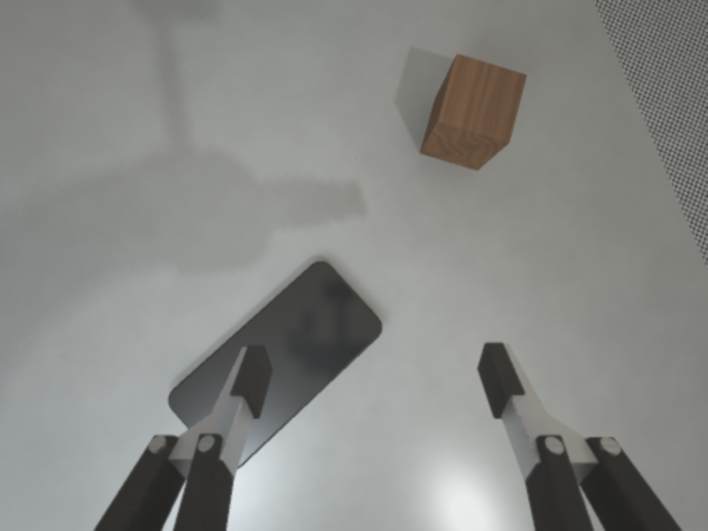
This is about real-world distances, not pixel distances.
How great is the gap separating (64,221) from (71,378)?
0.376 feet

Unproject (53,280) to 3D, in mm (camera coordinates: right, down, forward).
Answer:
(-221, 11, 232)

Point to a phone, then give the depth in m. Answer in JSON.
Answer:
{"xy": [297, 347], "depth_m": 0.227}

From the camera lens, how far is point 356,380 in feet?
0.77

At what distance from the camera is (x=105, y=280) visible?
0.23m

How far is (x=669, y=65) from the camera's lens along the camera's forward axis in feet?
3.69

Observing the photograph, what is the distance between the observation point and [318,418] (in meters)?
0.23

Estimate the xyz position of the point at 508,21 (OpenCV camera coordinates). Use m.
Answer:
(0.128, -0.203, 0.262)

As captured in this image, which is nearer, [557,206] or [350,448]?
[350,448]

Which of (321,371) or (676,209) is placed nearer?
(321,371)

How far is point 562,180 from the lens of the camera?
254 millimetres

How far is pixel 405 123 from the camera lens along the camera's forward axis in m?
0.25

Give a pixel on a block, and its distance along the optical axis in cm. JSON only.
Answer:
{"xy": [473, 112], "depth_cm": 20.4}

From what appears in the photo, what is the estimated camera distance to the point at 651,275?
0.25m

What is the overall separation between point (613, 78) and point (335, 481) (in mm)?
389

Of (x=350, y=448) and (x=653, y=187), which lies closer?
(x=350, y=448)

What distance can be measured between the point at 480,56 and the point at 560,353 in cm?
24.6

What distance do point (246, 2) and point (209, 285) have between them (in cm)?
22.9

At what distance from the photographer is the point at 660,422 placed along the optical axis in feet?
0.79
